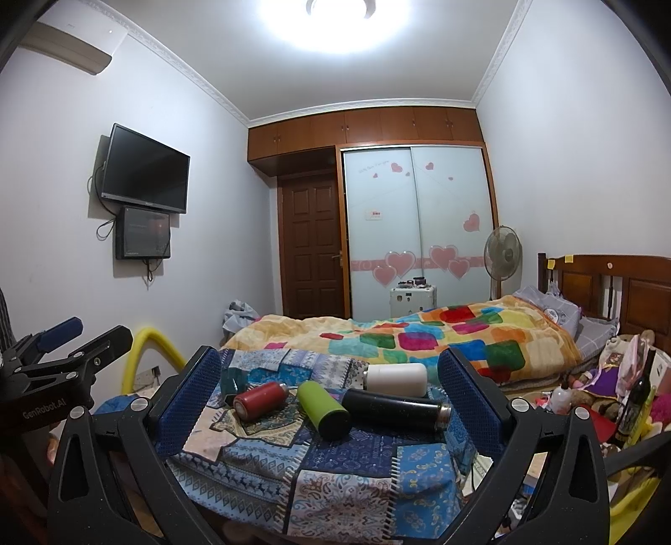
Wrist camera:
Q1. I'm trying to figure out if the spot at [534, 262] or the spot at [150, 338] is closer to the camera. Which? Reply in plain English.
A1. The spot at [150, 338] is in front.

Q2. Work out whether the spot at [414, 426] or the spot at [446, 208] is the more distant one. Reply in plain English.
A2. The spot at [446, 208] is further away.

Q3. the depth at the spot at [399, 271] (m)? Reply in plain English.
A3. Approximately 2.37 m.

Q4. I'd like the distance from the camera to the spot at [280, 387]. In m, please. Reply in plain English.
A4. It's 0.53 m away.

Q5. Can you estimate how far the spot at [399, 271] is from the spot at [506, 115] (m)? Reply in plain English.
A5. Roughly 1.78 m in a straight line.

Q6. What's the z-distance of the spot at [506, 115] from the camera (m)? Reply in plain English.
A6. 1.45 m or so.

Q7. How far are the spot at [150, 338] and the spot at [446, 208] from each other (m)? Reply in plain English.
A7. Around 2.60 m.

